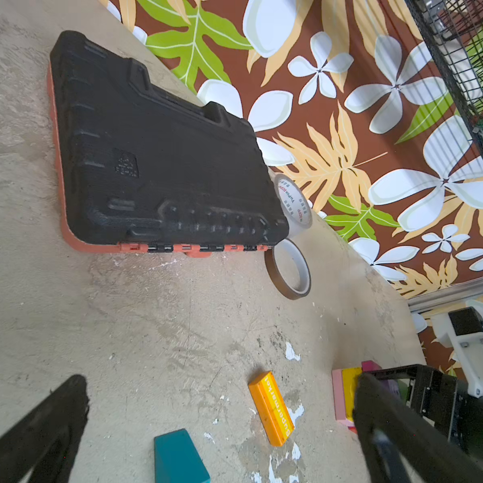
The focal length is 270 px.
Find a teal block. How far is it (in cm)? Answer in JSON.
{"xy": [180, 467], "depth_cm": 19.3}
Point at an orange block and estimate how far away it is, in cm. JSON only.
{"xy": [264, 389], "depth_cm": 27.7}
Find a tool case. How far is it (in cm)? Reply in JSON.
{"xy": [164, 180], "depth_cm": 24.2}
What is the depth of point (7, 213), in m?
0.202
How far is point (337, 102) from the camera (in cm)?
47.8
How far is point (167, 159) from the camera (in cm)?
25.7
